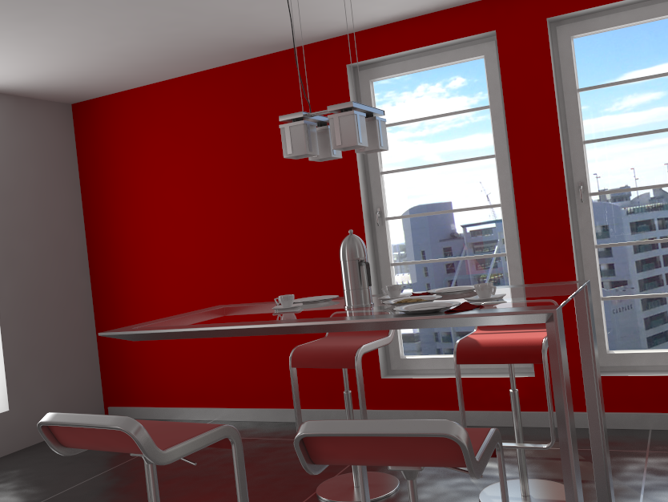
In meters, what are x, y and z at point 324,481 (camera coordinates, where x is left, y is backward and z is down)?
(0.05, -3.72, 1.19)

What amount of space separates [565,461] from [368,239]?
2.86 metres

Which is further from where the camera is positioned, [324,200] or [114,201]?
[114,201]

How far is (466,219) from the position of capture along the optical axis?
456cm

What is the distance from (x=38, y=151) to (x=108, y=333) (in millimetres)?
3304

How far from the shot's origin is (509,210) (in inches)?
174

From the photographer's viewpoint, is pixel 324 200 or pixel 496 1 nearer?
pixel 496 1

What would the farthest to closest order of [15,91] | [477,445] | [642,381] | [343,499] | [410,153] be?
1. [15,91]
2. [410,153]
3. [642,381]
4. [343,499]
5. [477,445]

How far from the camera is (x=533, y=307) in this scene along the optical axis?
206 centimetres

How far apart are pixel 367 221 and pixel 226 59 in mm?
1535

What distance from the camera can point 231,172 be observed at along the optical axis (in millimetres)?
5168

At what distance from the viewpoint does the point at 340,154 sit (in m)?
2.81

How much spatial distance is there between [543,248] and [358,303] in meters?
2.02

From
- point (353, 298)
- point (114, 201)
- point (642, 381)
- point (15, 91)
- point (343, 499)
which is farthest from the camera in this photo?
point (114, 201)

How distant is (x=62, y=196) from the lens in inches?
222

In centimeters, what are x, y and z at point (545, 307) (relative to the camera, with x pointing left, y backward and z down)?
(-60, -204, 16)

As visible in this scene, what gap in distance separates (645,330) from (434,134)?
174 cm

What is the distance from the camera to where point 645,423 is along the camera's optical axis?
4.05 metres

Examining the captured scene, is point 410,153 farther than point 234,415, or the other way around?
point 234,415

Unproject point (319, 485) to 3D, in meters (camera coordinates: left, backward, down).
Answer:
(0.08, -3.67, 1.20)

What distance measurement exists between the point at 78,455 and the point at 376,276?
2.34m

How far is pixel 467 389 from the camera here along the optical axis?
4.50m

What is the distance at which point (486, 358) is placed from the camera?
3.11 meters
